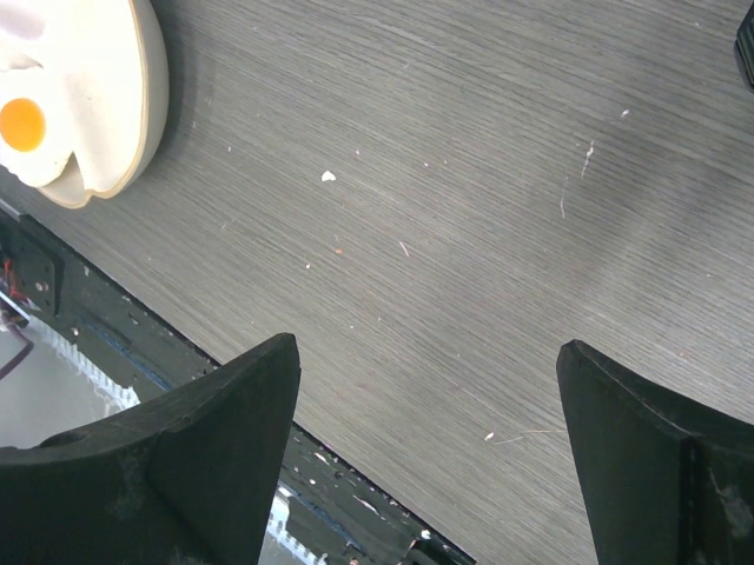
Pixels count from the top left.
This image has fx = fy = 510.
- In this photo, is the gripper on the right or the left side of the fried egg at pixel x=25, y=134?
- Right.
- in the photo, does the cream divided plate at pixel x=94, y=44 have to go down or up to get to the fried egg at pixel x=25, y=134?
- Down.
- Is the cream divided plate at pixel x=94, y=44 currently to the right of your hand? Return a boolean.
- False
- Would moving the gripper ahead by 40cm leave its fingertips short of the fried egg at pixel x=25, y=134? Return a boolean.
- False
